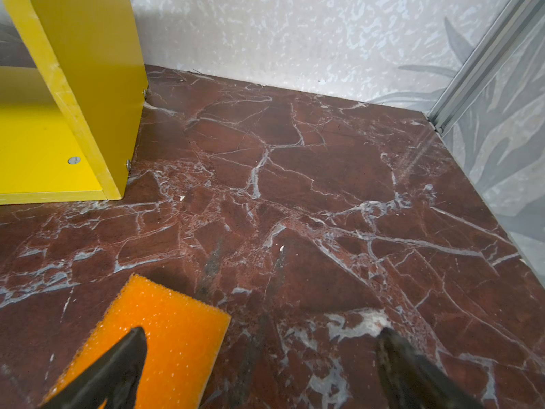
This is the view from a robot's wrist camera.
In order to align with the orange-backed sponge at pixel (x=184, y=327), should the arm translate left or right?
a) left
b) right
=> a)
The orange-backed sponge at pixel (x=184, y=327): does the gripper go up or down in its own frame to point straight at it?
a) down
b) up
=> a)
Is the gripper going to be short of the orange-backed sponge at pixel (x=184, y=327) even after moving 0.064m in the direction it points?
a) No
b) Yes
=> a)
